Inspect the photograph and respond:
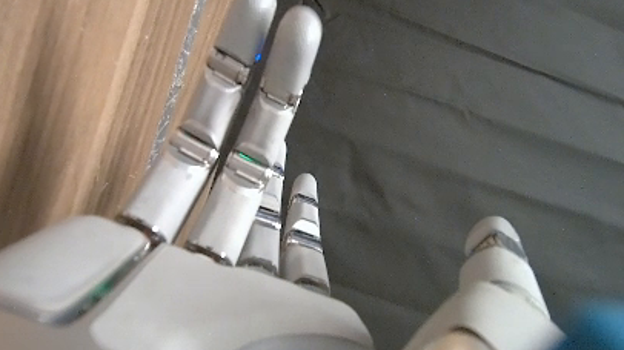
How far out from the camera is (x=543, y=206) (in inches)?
20.88

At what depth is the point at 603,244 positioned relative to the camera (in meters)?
0.536

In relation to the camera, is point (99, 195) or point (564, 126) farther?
point (564, 126)

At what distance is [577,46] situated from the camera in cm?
53.1

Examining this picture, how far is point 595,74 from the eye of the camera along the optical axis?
53.3 cm

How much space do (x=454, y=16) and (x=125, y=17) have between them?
1.592ft

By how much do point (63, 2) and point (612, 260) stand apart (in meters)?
0.701

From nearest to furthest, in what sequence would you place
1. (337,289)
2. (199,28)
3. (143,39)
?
(143,39), (199,28), (337,289)

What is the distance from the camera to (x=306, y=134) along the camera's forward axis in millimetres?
514

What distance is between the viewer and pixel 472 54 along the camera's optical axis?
0.525m

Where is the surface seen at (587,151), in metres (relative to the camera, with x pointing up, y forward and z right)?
(0.032, 0.534, 0.404)

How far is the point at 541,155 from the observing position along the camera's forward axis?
1.740ft

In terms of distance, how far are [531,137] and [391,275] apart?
279 mm

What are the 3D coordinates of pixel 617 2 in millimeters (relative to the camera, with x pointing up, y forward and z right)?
(229, 531, 437)

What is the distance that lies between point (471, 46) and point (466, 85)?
52 millimetres

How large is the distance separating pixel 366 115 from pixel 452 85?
0.133m

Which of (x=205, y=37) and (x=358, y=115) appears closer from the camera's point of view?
(x=205, y=37)

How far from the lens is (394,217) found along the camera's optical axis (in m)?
0.518

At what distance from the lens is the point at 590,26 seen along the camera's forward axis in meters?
0.531

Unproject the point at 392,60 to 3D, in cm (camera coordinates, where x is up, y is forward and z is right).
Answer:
(15.5, 52.0, 11.7)

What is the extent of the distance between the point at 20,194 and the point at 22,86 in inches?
1.68

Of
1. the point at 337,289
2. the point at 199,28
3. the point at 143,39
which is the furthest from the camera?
the point at 337,289
